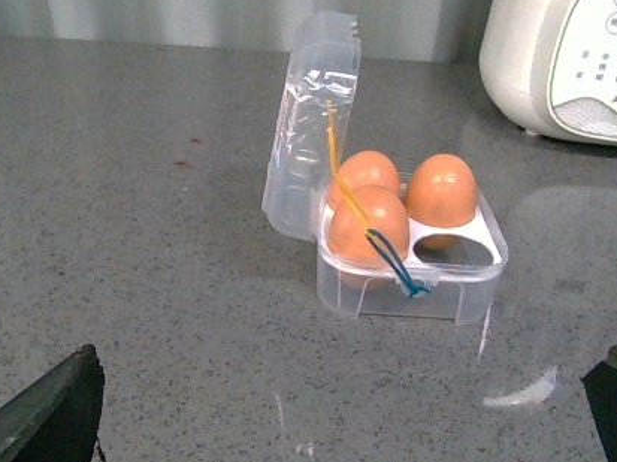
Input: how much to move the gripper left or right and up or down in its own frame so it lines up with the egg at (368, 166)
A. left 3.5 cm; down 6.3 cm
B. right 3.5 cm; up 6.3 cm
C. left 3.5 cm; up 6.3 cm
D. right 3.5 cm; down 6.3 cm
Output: D
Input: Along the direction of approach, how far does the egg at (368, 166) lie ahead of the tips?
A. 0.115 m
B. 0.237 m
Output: B
